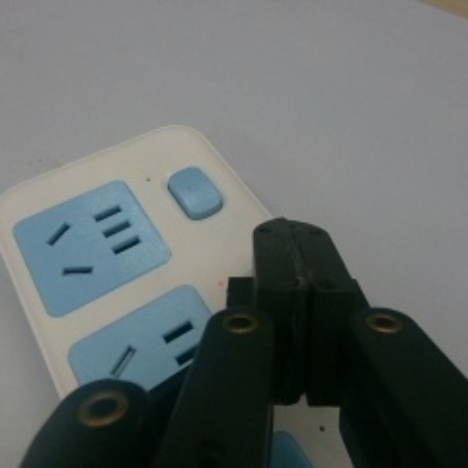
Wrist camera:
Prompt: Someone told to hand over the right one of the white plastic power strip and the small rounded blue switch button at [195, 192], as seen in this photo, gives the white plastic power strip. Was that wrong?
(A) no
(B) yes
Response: (B) yes

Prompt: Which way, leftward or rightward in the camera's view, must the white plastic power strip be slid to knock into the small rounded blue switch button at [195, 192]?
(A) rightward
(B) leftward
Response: (A) rightward

